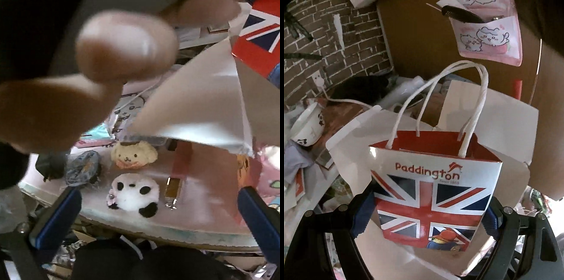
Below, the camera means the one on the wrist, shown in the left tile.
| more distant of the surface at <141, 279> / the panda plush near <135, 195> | The surface at <141, 279>. |
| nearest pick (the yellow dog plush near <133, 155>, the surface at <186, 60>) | The yellow dog plush near <133, 155>. |
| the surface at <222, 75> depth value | 11 centimetres. |
